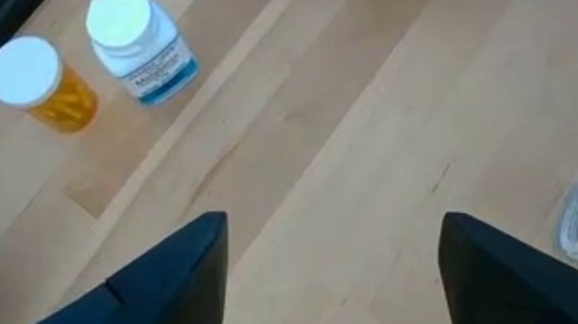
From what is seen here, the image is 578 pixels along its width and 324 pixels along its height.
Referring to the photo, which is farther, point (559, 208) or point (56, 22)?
point (56, 22)

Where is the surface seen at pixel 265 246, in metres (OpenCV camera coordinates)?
(-0.015, 0.053, 0.372)

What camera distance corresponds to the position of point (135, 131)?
40.0 cm

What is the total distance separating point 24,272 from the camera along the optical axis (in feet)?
1.254

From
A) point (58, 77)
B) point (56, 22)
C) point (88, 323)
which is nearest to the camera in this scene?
point (88, 323)

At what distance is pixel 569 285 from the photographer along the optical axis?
0.252 feet

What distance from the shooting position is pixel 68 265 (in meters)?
0.380

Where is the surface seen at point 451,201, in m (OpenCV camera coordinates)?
(0.102, 0.025, 0.367)

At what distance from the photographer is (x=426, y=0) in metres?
0.403

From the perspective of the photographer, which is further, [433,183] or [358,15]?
[358,15]

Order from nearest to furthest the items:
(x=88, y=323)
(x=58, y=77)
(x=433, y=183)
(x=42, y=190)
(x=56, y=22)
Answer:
(x=88, y=323) < (x=58, y=77) < (x=433, y=183) < (x=42, y=190) < (x=56, y=22)

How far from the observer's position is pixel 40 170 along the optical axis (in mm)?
399

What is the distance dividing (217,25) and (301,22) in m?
0.061

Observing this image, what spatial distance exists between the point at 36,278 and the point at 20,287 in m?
0.012

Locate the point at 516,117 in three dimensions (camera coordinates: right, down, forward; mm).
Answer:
(147, -29, 376)

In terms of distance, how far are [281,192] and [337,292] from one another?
0.238ft

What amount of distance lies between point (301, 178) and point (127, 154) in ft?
0.396

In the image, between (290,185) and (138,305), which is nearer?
(138,305)

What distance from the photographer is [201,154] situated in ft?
1.283

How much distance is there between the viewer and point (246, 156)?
1.272 feet

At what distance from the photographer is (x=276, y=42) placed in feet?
1.333

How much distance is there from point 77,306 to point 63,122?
0.345 m

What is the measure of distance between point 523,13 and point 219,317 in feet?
1.194
